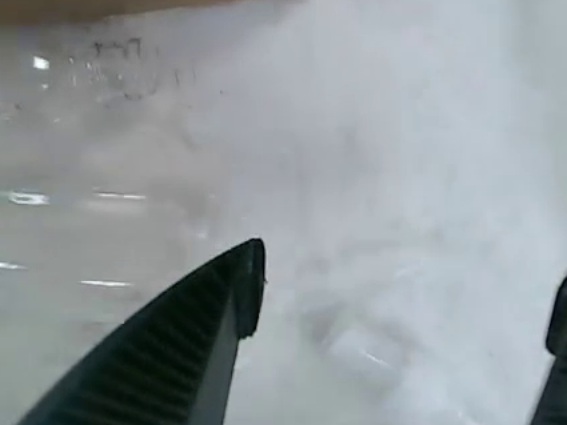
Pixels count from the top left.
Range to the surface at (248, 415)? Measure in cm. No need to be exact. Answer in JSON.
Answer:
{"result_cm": 21}
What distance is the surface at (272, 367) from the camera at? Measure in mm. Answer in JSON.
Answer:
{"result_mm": 208}
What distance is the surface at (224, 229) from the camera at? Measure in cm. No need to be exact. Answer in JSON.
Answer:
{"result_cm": 21}
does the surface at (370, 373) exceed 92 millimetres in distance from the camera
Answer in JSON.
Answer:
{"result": true}
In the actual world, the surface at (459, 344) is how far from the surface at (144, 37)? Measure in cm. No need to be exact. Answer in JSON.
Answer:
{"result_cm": 15}
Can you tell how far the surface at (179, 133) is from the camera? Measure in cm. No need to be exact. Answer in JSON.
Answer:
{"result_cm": 21}
